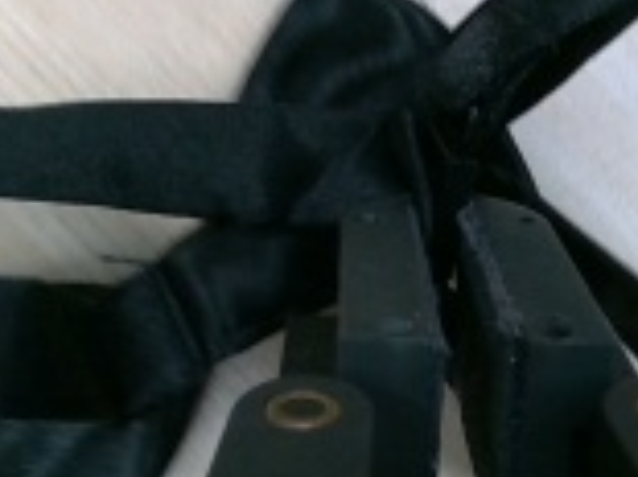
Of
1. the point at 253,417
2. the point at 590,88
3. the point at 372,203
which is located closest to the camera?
the point at 253,417

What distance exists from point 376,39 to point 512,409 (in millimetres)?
61

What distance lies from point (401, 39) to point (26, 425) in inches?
2.65

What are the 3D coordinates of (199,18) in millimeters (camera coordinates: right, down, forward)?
(-18, -33, 135)

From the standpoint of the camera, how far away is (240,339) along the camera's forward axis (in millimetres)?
112

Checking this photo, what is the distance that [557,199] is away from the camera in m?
0.135

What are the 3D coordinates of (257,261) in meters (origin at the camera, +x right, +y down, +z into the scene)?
(-0.008, 0.003, 0.114)

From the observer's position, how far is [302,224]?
11.7 centimetres

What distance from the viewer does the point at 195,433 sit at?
11.4cm

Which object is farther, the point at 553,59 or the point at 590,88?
the point at 590,88

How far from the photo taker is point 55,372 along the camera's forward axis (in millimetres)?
104

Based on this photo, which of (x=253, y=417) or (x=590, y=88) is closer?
(x=253, y=417)

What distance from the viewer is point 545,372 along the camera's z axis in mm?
74

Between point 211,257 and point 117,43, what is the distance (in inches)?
1.65

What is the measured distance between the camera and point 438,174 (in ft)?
0.385

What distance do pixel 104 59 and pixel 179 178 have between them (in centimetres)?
3.2

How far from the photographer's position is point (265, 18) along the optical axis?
13.5 centimetres

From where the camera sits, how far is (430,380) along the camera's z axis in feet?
0.250

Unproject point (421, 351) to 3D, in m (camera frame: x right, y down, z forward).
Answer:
(0.009, 0.010, 0.076)

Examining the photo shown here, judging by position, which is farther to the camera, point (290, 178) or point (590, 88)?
point (590, 88)

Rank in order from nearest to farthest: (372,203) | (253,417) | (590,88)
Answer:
1. (253,417)
2. (372,203)
3. (590,88)

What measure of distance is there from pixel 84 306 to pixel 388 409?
48 millimetres
